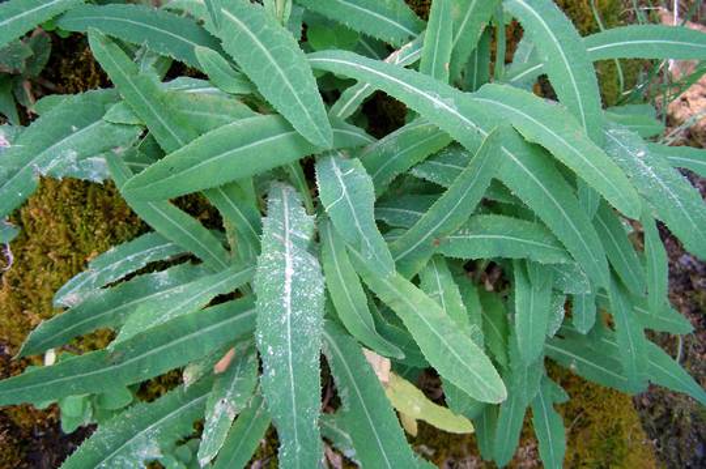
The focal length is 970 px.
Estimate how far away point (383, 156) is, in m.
0.433
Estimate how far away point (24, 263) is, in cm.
48.1
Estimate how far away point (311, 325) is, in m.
0.388
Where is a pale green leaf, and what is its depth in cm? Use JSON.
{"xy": [466, 132], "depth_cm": 40.5}
